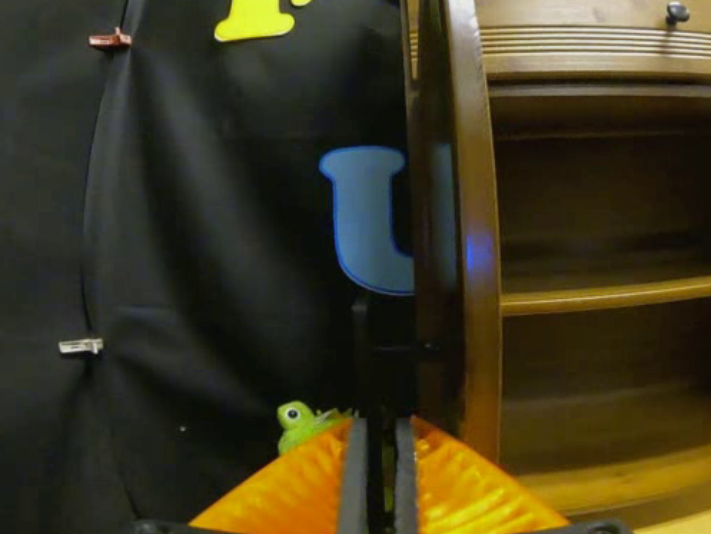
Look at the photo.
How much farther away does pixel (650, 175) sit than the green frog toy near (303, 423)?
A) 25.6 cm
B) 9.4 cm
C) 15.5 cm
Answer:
C) 15.5 cm
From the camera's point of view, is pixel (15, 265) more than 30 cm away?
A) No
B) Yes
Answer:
B) Yes
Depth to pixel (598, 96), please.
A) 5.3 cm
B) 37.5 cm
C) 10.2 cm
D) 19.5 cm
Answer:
B) 37.5 cm
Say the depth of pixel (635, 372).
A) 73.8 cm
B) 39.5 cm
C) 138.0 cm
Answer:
A) 73.8 cm
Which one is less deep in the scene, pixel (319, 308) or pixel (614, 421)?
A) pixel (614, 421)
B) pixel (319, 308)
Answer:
A) pixel (614, 421)
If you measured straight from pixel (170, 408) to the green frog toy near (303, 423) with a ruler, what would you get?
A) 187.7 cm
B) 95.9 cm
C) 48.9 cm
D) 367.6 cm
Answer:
C) 48.9 cm
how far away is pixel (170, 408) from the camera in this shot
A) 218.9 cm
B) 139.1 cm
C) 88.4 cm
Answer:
C) 88.4 cm
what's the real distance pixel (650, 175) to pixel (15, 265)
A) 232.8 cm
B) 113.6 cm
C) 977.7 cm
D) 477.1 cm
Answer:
B) 113.6 cm
